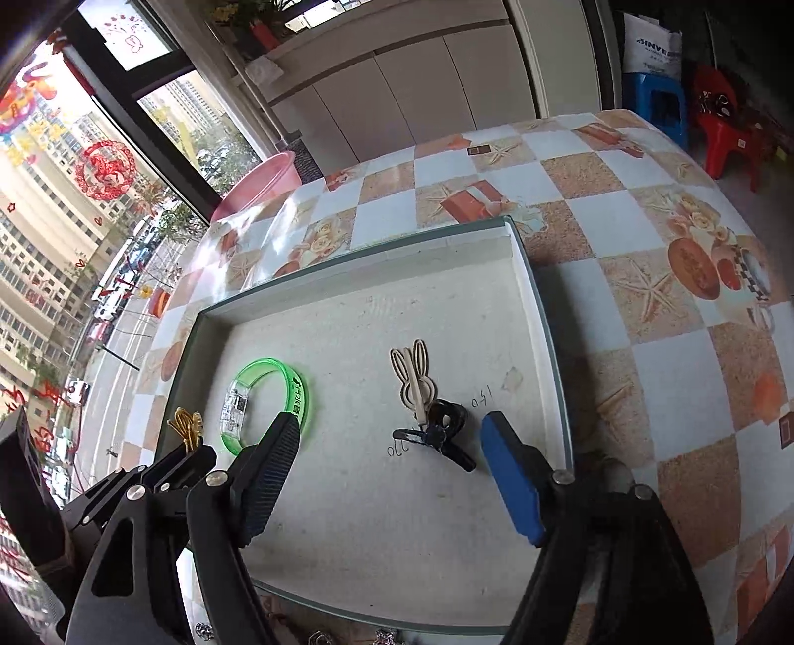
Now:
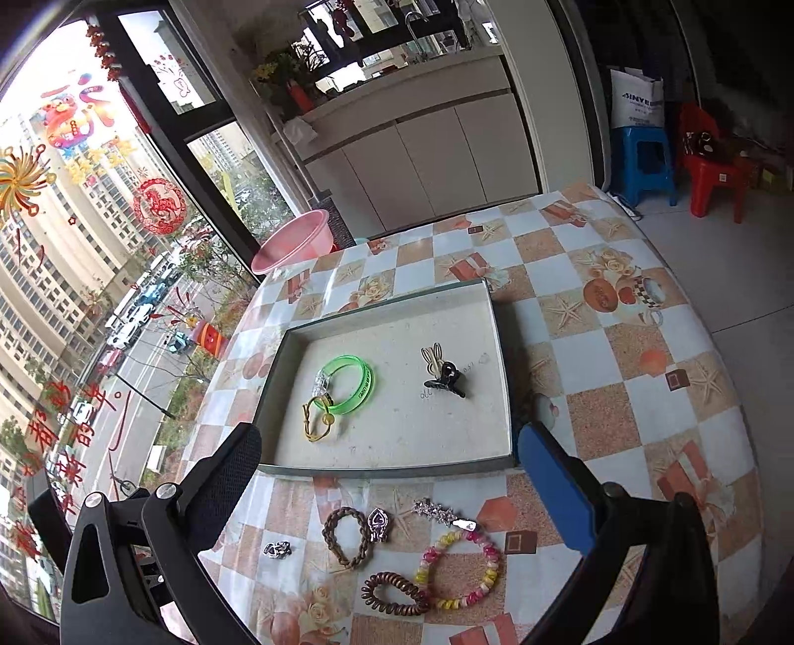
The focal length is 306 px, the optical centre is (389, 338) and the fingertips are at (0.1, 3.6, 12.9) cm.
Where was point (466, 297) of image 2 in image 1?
[473, 251]
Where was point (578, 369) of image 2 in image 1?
[675, 409]
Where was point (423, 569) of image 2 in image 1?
out of view
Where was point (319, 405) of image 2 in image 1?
[228, 442]
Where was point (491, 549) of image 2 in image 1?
out of view
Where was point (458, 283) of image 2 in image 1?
[456, 227]
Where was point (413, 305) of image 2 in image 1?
[379, 265]
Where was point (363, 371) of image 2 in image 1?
[288, 388]
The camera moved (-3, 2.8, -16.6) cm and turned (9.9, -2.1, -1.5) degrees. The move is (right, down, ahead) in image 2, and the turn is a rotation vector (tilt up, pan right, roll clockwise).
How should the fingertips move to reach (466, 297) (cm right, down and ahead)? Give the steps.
Match in image 1: (473, 251)
Lens distortion: small
Without the rotation = (473, 251) rotated by (-9.9, 2.1, 1.5) degrees = (484, 308)
Parallax in x = 484 - 466 = 18 px
Pixels from centre = 484 - 389 = 95 px
Depth = (focal length * move right - pixels from centre * move ahead) / parallax = (306 * (-3) - 95 * (-16.6)) / 18 = (-918 - (-1577)) / 18 = 659 / 18 = 36.6 cm
Right of the camera ≈ 9.5 cm
Down from the camera ≈ -5.1 cm
From the fingertips = (right, down, depth) - fingertips = (9.5, -5.1, 36.6) - (0.1, 3.6, 12.9) = (9.4, -8.7, 23.7) cm
Is that point where the fingertips would close? no
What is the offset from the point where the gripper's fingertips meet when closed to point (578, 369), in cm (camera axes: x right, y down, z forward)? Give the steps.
Match in image 1: (675, 409)
Lens distortion: too large to triangulate
Depth ≈ 25.4 cm
Right of the camera ≈ 18.4 cm
Down from the camera ≈ 3.0 cm
From the fingertips = (right, down, depth) - fingertips = (18.4, 3.0, 25.4) - (0.1, 3.6, 12.9) = (18.3, -0.6, 12.5) cm
Is that point where the fingertips would close? no
